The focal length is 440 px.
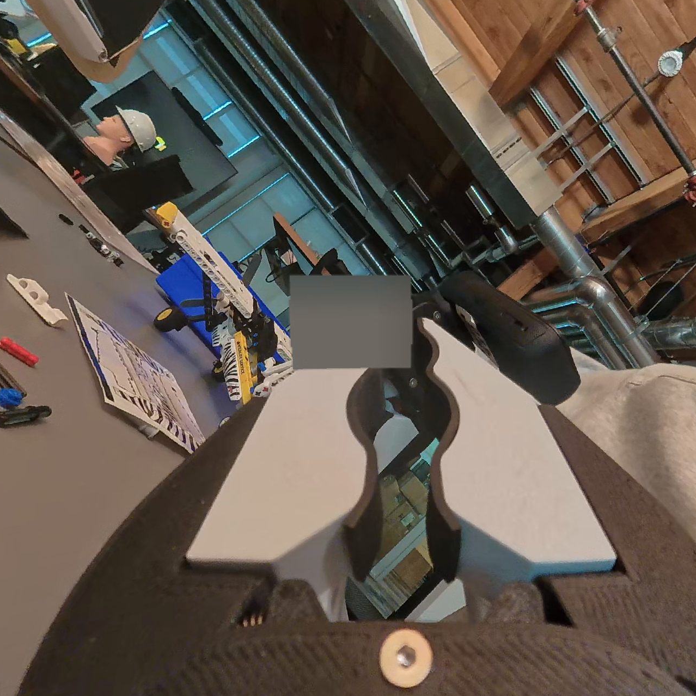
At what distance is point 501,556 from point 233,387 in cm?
38.4

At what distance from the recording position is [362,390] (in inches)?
3.93

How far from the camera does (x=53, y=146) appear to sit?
222.3 centimetres

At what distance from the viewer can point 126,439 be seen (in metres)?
0.24

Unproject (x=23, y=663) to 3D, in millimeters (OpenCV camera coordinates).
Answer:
(-71, 71, 109)

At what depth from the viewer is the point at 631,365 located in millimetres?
2741

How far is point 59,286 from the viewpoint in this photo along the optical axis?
1.133 feet

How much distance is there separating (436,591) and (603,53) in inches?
126.32

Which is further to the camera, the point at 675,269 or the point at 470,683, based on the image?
the point at 675,269

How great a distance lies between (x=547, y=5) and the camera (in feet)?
7.60

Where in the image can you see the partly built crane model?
(229, 306)

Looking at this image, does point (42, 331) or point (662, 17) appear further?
point (662, 17)

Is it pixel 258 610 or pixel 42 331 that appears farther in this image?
pixel 42 331

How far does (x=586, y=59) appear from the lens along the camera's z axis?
2.71 meters

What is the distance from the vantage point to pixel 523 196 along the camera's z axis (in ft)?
9.21

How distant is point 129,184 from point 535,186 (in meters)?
2.39

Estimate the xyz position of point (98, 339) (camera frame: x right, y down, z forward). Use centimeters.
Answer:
(-15.8, -0.5, 31.6)

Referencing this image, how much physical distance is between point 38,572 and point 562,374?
0.656 feet

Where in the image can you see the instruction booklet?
(139, 379)
